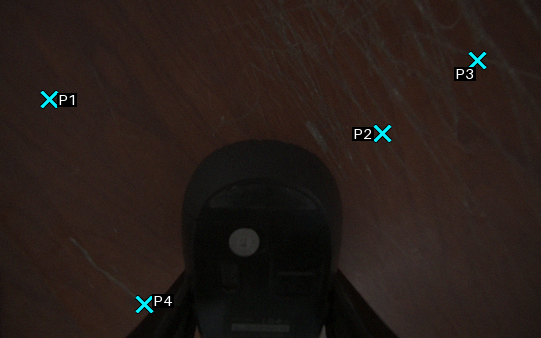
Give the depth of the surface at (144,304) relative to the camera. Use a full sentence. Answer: Relative to the camera, the surface at (144,304) sits at a depth of 114 millimeters.
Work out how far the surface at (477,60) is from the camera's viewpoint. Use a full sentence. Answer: From the lens, the surface at (477,60) is about 84 millimeters away.
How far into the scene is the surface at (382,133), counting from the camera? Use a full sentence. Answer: The estimated depth of the surface at (382,133) from the camera is 91 millimeters.
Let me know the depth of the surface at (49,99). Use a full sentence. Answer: Measured from the camera, the surface at (49,99) is 106 millimeters away.
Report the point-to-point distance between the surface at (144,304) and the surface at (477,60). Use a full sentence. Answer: The surface at (144,304) and the surface at (477,60) sit about 209 millimeters from each other.
